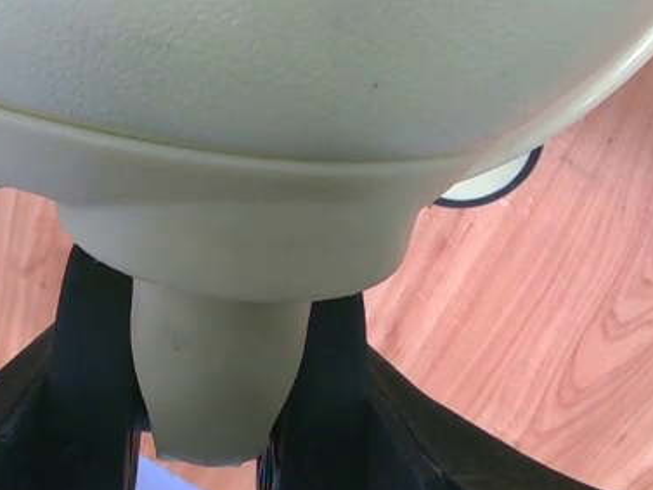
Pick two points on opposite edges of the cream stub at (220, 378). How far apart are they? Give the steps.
Real span ≈ 2.1 cm
Opposite edges: (135, 366), (289, 388)
Span in the image = √((289 − 135)² + (388 − 366)²) = 156 px
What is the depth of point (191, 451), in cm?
10.5
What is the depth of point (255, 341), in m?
0.09
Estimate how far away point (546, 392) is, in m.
0.35
